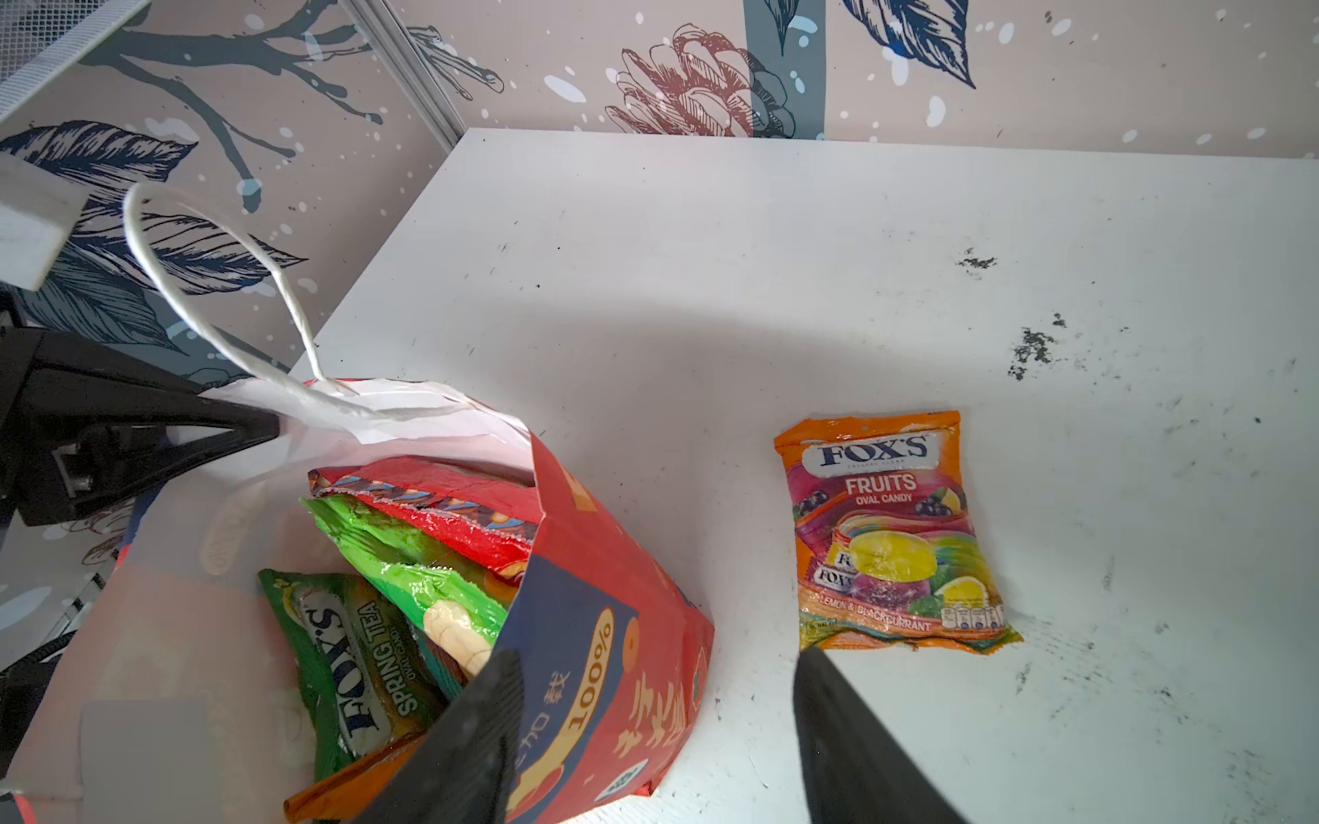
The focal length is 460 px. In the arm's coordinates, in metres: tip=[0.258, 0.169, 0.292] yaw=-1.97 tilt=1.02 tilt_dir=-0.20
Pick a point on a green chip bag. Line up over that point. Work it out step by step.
Green chip bag: pixel (407, 557)
Going straight down, the gripper lands at: (772, 681)
Gap right in the image ≈ -0.151 m
Gap up in the image ≈ 0.048 m
Image right, in the arm's axes = (cos(yaw), sin(yaw)) = (cos(-1.97), sin(-1.97)) = (-0.389, -0.921)
Image up, in the arm's axes = (-sin(yaw), cos(yaw)) = (0.921, -0.389)
Move = gap right × image right + gap up × image up = -0.151 × (-0.389, -0.921) + 0.048 × (0.921, -0.389) = (0.103, 0.120) m
Target = tip + move = (0.258, 0.169) + (0.103, 0.120) = (0.361, 0.289) m
Distance to move = √(0.103² + 0.120²) = 0.158 m
Lined up before the move (within 0.02 m)? 0.158 ≥ 0.02, so no
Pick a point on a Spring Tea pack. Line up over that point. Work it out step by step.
Spring Tea pack: pixel (356, 663)
Going straight down, the gripper lands at: (772, 681)
Gap right in the image ≈ -0.224 m
Gap up in the image ≈ 0.009 m
Image right, in the arm's axes = (cos(yaw), sin(yaw)) = (cos(-1.97), sin(-1.97)) = (-0.389, -0.921)
Image up, in the arm's axes = (-sin(yaw), cos(yaw)) = (0.921, -0.389)
Move = gap right × image right + gap up × image up = -0.224 × (-0.389, -0.921) + 0.009 × (0.921, -0.389) = (0.095, 0.203) m
Target = tip + move = (0.258, 0.169) + (0.095, 0.203) = (0.353, 0.372) m
Distance to move = √(0.095² + 0.203²) = 0.224 m
Lined up before the move (within 0.02 m)? 0.224 ≥ 0.02, so no
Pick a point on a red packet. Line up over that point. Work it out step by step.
Red packet: pixel (442, 492)
Going straight down, the gripper lands at: (772, 681)
Gap right in the image ≈ -0.133 m
Gap up in the image ≈ 0.076 m
Image right, in the arm's axes = (cos(yaw), sin(yaw)) = (cos(-1.97), sin(-1.97)) = (-0.389, -0.921)
Image up, in the arm's axes = (-sin(yaw), cos(yaw)) = (0.921, -0.389)
Move = gap right × image right + gap up × image up = -0.133 × (-0.389, -0.921) + 0.076 × (0.921, -0.389) = (0.122, 0.093) m
Target = tip + move = (0.258, 0.169) + (0.122, 0.093) = (0.380, 0.262) m
Distance to move = √(0.122² + 0.093²) = 0.153 m
Lined up before the move (within 0.02 m)? 0.153 ≥ 0.02, so no
